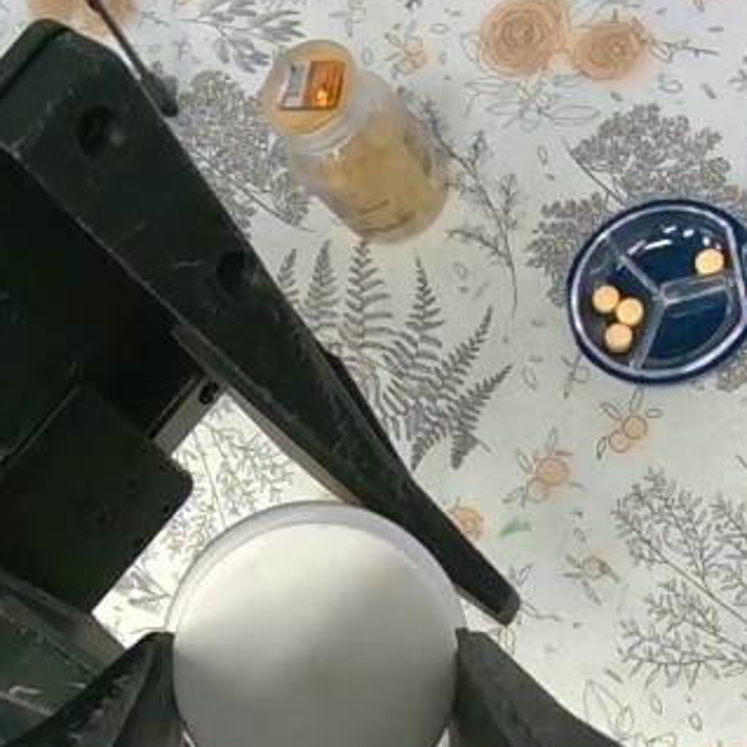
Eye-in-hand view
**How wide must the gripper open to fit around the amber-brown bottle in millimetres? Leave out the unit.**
50

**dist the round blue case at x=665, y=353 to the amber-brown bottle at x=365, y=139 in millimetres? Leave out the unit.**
142

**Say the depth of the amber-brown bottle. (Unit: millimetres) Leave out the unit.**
387

